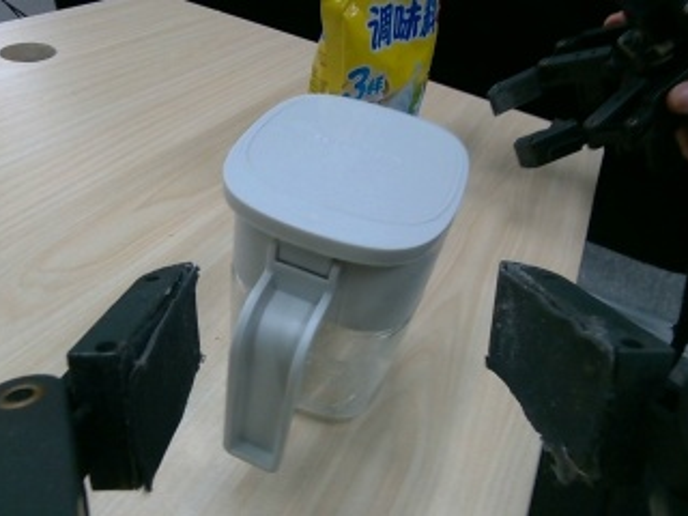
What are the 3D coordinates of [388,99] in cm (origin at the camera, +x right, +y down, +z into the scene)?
(2.5, -9.3, 27.6)

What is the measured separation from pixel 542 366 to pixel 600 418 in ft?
0.046

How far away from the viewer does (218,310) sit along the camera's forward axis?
0.240 metres

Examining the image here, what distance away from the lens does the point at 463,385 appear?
0.235m

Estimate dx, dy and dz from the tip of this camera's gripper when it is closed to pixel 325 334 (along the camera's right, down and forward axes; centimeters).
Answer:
(-0.8, 1.9, 4.8)

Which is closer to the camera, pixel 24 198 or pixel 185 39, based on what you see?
pixel 24 198

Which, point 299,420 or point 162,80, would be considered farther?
point 162,80

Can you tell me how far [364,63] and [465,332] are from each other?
0.509 feet

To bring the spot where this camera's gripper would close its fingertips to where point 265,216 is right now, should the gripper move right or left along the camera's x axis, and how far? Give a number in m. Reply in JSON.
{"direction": "left", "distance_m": 0.022}

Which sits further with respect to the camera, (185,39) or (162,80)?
(185,39)

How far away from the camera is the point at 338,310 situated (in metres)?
0.151

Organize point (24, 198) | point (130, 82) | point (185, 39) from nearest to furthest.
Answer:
point (24, 198), point (130, 82), point (185, 39)

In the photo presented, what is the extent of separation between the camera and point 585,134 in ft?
1.114

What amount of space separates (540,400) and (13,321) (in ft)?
0.755

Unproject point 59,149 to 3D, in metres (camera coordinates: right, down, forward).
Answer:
(-0.203, -0.078, 0.317)

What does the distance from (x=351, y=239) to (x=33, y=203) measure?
0.247 meters

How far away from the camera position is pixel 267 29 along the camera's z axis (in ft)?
1.895

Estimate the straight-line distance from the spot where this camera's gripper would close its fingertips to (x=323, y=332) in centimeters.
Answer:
5.0

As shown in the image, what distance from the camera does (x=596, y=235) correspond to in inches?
55.76

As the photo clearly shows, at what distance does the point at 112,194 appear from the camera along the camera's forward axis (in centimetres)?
29.2

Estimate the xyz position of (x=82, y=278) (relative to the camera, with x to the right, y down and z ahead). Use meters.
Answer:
(-0.139, 0.011, 0.237)

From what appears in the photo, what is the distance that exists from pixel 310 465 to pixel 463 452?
68 mm

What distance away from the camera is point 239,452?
16.1cm

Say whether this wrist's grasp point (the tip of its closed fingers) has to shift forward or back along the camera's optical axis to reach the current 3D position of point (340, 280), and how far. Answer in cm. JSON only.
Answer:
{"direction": "forward", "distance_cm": 2.6}

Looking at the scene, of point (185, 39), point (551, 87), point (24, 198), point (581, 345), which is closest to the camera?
point (581, 345)

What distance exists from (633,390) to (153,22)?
0.610m

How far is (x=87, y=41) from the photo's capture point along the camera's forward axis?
0.460m
